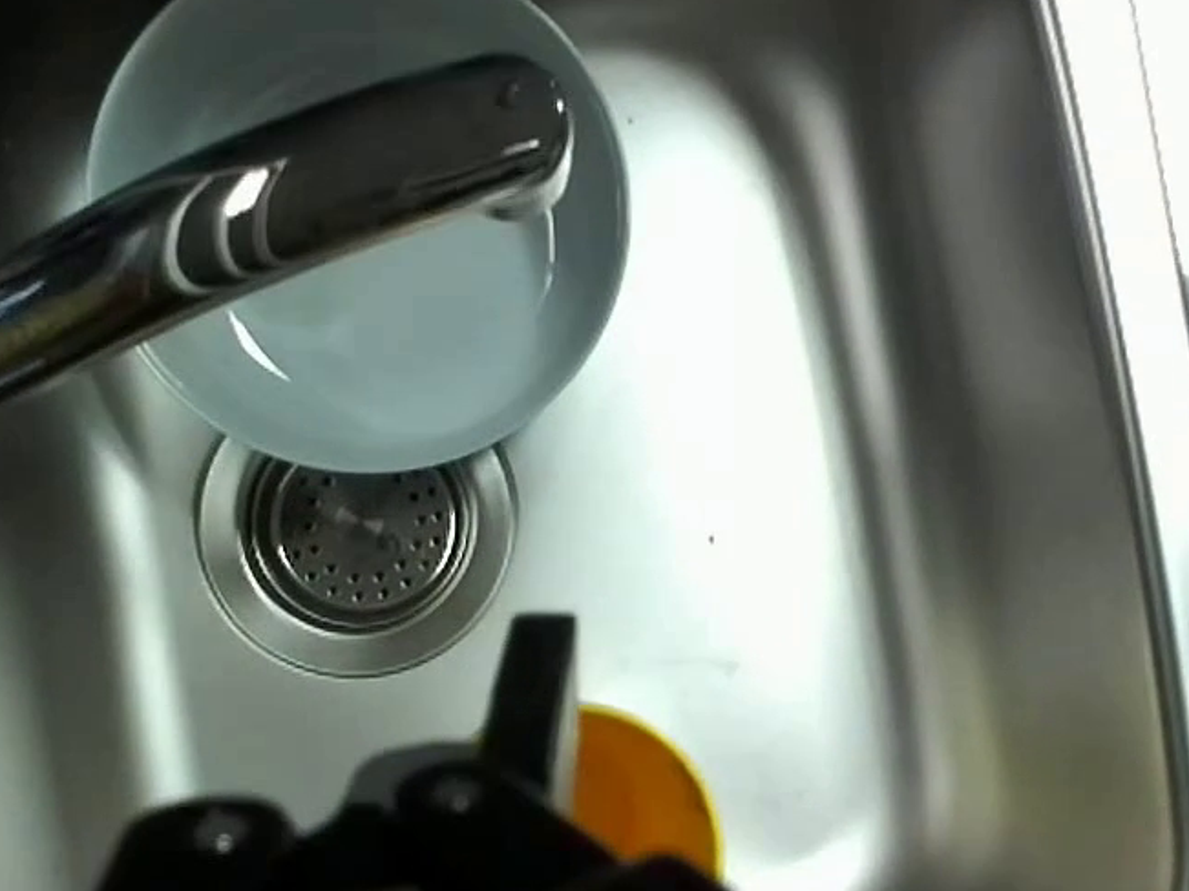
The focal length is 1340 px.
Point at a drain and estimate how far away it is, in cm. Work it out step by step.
Location: (349, 559)
Edges: (201, 558), (504, 565)
Span in pixels = √((504 - 201)² + (565 - 558)²) = 303 px
Real span ≈ 11.4 cm
Distance = focal length × real span / span in pixels = 1340 × 11.4 / 303 = 50.4 cm
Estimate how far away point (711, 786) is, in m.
0.520
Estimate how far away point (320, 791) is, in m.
0.504
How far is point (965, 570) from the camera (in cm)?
50.2
